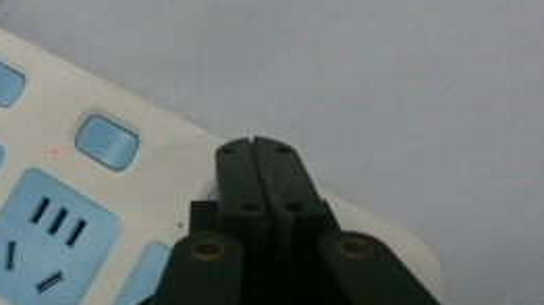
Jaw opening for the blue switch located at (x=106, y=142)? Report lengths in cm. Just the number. 1.1
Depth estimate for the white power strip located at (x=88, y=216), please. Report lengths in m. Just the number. 0.120
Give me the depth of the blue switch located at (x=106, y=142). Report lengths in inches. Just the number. 4.9
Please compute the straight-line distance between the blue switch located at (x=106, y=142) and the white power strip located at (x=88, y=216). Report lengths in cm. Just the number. 2.1
